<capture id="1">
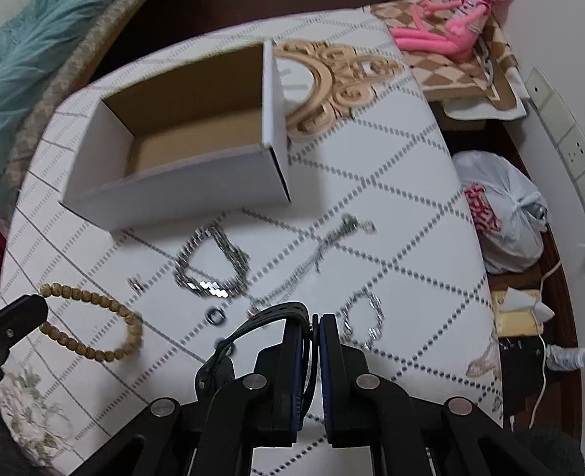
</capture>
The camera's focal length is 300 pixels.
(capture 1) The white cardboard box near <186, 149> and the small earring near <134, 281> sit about 130 millimeters from each other.
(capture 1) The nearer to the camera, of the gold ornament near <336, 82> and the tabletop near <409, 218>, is the tabletop.
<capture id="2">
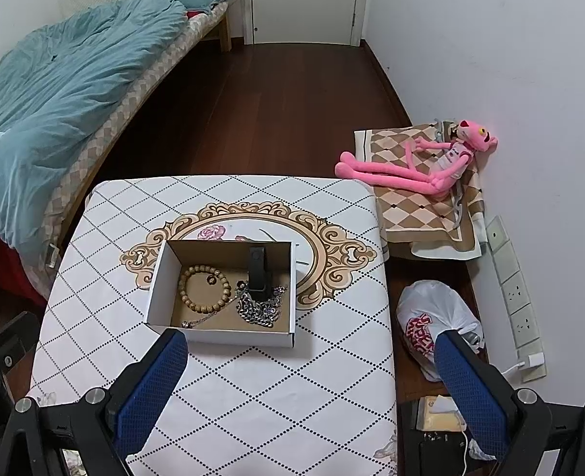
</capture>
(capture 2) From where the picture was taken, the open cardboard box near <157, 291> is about 354 millimeters away.
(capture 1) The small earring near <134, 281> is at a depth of 228 millimeters.
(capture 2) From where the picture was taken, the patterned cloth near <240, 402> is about 331 millimeters away.
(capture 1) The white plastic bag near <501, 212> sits 451 millimeters from the camera.
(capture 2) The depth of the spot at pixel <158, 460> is 278 millimeters.
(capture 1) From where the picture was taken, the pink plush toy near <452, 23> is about 444 millimeters away.
